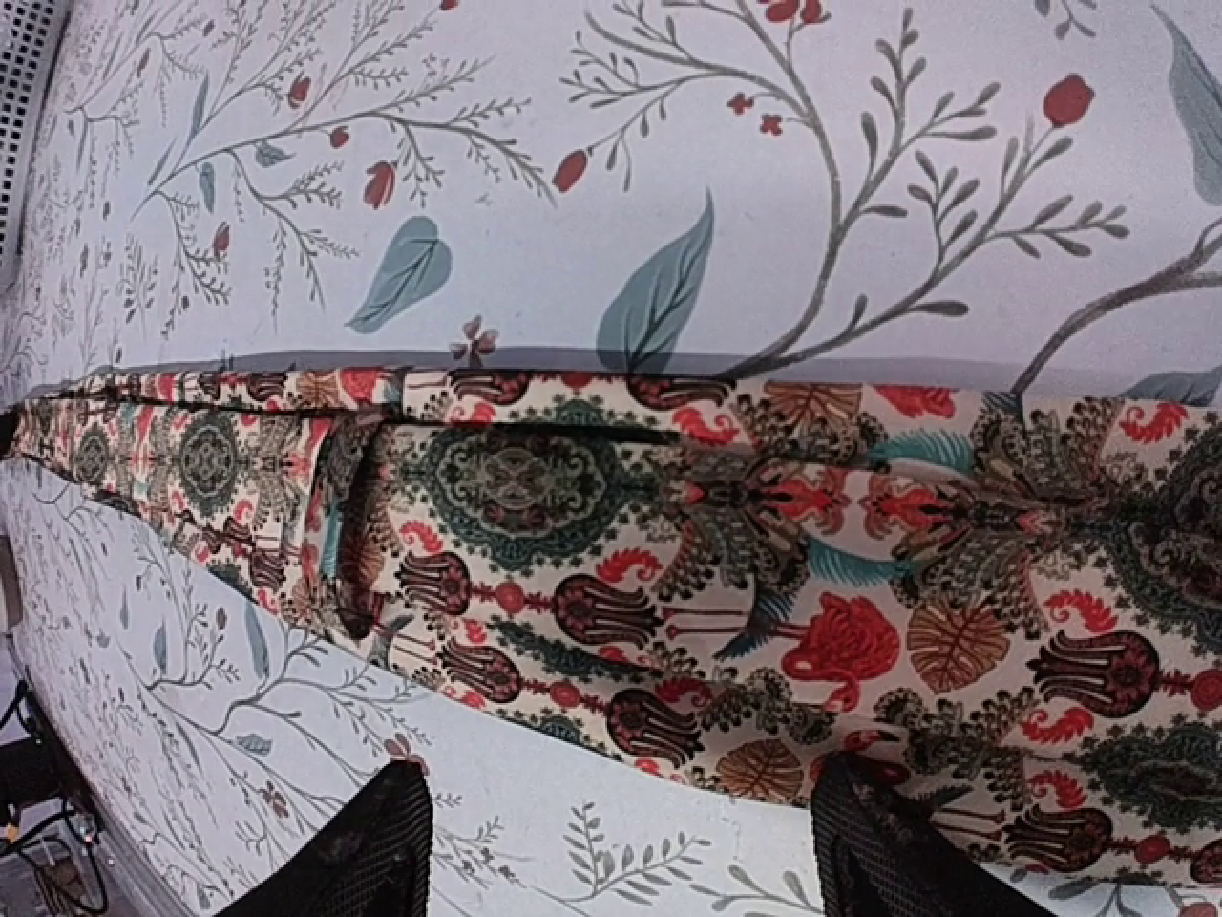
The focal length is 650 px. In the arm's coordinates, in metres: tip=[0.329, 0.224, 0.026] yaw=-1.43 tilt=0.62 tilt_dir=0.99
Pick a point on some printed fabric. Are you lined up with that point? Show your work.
Printed fabric: pixel (718, 583)
Spot straight below the gripper: (653, 755)
Error right in the picture ≈ 0.013 m
Error up in the picture ≈ 0.033 m
Picture right, in the arm's axes = (cos(yaw), sin(yaw)) = (cos(-1.43), sin(-1.43)) = (0.140, -0.990)
Picture up, in the arm's axes = (-sin(yaw), cos(yaw)) = (0.990, 0.140)
Move = error right × picture right + error up × picture up = 0.013 × (0.140, -0.990) + 0.033 × (0.990, 0.140) = (0.034, -0.008) m
Goal = tip + move = (0.329, 0.224) + (0.034, -0.008) = (0.363, 0.216) m
Distance to move = √(0.034² + (-0.008)²) = 0.035 m
Lined up (within 0.02 m)? 0.035 ≥ 0.02, so no
